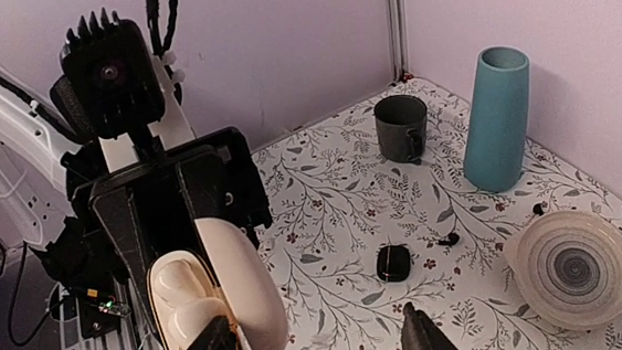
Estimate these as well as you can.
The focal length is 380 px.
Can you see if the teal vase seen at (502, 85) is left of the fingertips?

Nope

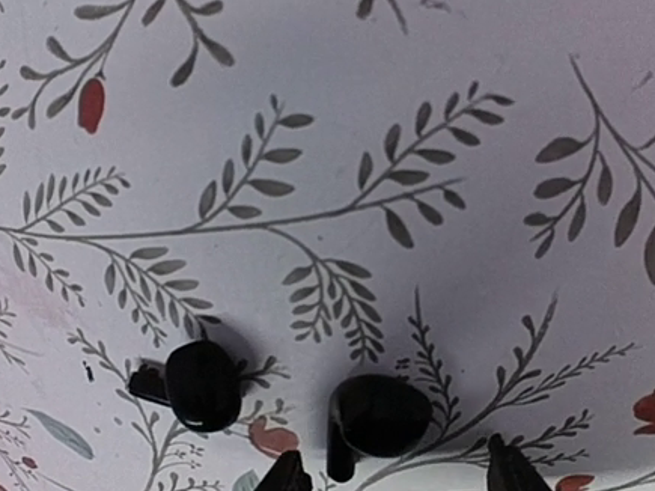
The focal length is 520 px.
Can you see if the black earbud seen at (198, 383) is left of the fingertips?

Yep

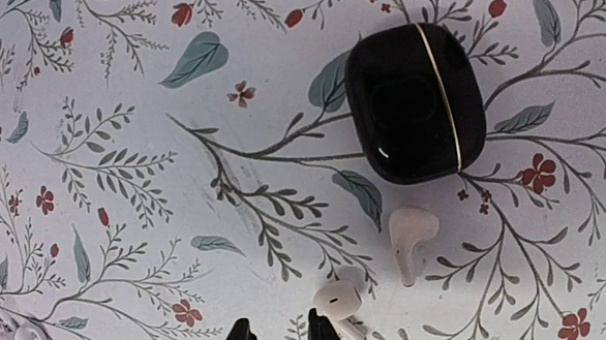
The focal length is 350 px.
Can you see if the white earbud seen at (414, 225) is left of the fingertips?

Nope

